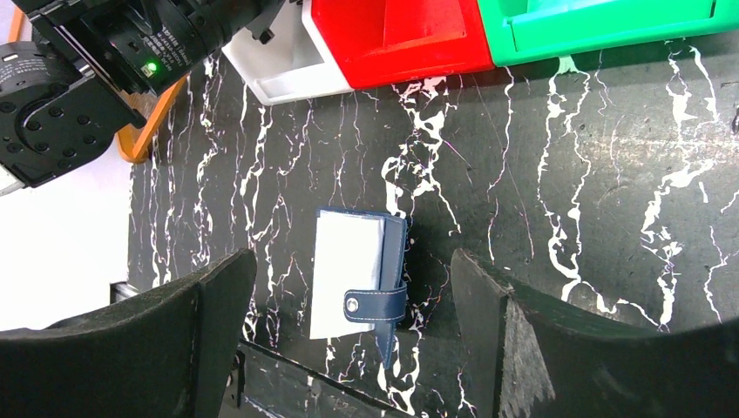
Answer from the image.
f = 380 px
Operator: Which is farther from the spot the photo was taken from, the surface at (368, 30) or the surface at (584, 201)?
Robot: the surface at (368, 30)
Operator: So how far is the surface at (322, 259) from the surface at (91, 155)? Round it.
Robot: ~0.18 m
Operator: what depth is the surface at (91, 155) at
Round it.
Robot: ~0.24 m
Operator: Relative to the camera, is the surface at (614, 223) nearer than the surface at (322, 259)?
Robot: yep
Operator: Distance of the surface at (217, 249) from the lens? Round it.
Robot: ~0.49 m
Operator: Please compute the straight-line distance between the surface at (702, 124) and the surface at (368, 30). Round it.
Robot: ~0.23 m
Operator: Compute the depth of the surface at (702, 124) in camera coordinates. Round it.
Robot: ~0.20 m
